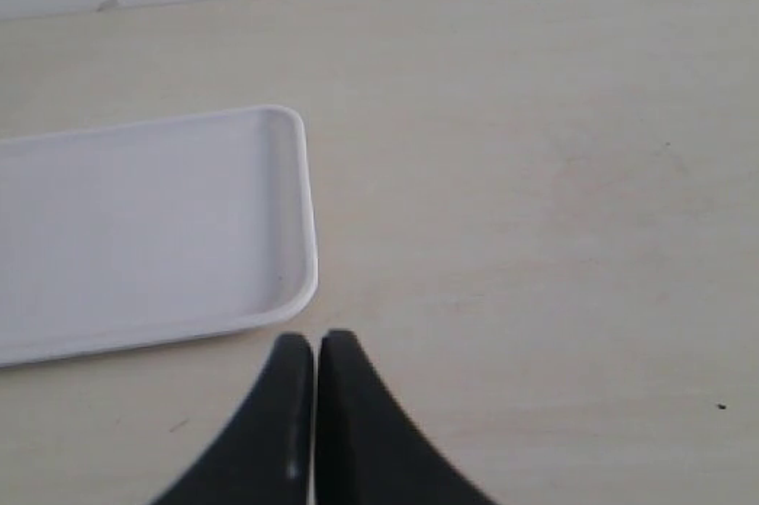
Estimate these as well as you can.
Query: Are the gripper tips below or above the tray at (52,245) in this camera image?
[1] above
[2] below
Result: [2] below
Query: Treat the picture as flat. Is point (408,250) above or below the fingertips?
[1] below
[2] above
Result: [2] above
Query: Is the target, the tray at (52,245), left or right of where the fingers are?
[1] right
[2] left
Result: [2] left
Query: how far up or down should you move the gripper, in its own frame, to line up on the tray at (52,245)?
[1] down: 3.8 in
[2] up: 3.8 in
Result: [1] down: 3.8 in
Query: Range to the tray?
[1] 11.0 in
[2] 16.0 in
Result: [2] 16.0 in
